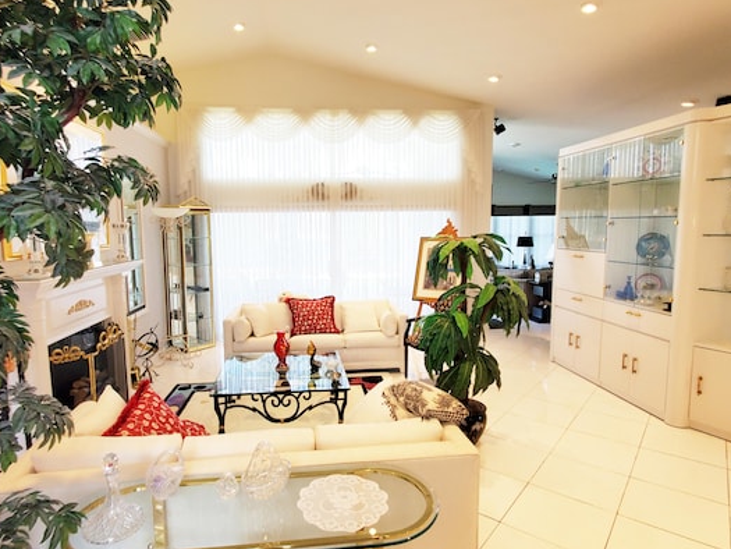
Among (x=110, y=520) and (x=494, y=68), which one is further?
(x=494, y=68)

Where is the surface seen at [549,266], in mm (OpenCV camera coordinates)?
(3526, -143, 8871)

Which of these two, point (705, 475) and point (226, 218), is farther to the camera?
point (226, 218)

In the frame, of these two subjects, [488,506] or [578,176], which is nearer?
[488,506]

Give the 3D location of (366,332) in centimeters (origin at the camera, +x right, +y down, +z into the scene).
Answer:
(1, 62, 492)

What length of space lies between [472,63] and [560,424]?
356 cm

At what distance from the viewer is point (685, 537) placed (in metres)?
2.28

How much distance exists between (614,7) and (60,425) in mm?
4006

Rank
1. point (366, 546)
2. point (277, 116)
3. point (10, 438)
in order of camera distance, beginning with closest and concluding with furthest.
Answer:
point (10, 438), point (366, 546), point (277, 116)

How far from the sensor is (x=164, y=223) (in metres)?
5.44

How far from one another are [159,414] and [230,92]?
16.0 feet

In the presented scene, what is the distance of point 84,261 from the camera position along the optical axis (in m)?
1.08

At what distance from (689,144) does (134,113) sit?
3.74m

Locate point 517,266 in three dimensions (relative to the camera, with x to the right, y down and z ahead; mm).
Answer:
(3415, -168, 10393)

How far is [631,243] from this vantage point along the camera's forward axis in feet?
13.9

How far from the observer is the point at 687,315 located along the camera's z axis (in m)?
3.48

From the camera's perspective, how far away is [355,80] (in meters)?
6.01

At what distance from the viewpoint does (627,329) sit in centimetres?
404

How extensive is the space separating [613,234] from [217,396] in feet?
12.4

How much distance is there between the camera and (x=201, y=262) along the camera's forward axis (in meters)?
5.75

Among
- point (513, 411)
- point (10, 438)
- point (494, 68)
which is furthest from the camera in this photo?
point (494, 68)

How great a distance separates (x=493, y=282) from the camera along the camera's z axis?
9.83 feet

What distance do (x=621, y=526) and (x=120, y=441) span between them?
2.44 meters
